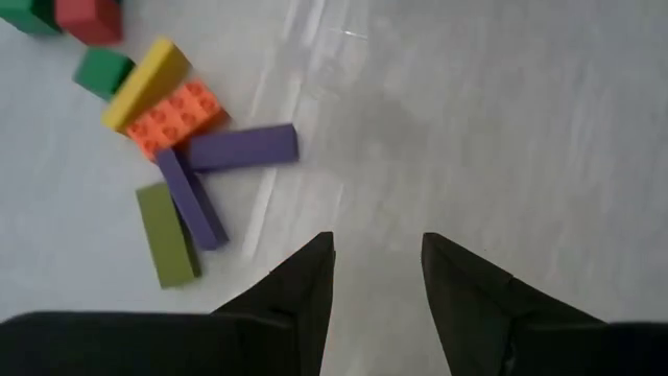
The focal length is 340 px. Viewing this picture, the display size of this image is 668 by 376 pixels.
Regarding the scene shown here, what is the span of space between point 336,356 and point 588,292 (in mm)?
183

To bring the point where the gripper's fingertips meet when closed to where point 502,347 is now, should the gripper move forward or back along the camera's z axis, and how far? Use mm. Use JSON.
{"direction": "back", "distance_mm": 51}

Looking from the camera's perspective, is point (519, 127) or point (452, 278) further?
point (519, 127)

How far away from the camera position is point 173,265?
0.760 feet

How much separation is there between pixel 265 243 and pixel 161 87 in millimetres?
142

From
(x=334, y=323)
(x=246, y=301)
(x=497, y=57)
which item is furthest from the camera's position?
(x=497, y=57)

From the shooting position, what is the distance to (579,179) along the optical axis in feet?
0.818

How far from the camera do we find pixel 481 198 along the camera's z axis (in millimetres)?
249

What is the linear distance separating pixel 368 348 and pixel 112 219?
212 millimetres

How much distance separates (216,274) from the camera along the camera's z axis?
0.245 metres

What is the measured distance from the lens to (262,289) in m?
0.068

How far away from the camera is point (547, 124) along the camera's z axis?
25.6 centimetres

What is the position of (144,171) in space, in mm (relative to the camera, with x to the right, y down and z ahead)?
(-148, -15, 258)

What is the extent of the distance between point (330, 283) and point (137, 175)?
8.72 inches

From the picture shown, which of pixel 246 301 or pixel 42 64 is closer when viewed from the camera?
pixel 246 301

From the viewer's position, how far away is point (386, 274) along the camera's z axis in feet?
0.794

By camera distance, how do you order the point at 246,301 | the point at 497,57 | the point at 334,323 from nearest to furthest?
the point at 246,301
the point at 334,323
the point at 497,57

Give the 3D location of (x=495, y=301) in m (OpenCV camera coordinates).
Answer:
(0.030, 0.020, 0.063)

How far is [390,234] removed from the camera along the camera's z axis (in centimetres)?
24.6

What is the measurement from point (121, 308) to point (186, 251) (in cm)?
6.8

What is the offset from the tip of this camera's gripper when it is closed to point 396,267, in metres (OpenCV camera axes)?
(0.032, 0.036, 0.133)

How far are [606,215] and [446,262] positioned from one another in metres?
0.237

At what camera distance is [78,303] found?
0.800 feet

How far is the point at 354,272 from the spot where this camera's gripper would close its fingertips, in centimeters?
13.9

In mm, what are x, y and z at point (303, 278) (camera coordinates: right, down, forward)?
(-7, 19, 73)

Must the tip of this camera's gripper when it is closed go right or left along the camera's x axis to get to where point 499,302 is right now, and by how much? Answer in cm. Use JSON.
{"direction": "right", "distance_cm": 2.0}
